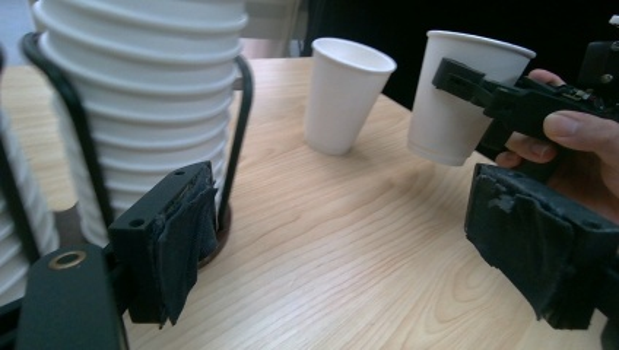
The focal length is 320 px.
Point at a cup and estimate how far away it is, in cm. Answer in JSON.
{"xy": [354, 69], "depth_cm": 29.6}
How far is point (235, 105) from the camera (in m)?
0.407
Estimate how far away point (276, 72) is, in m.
0.537
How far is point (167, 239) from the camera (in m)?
0.069
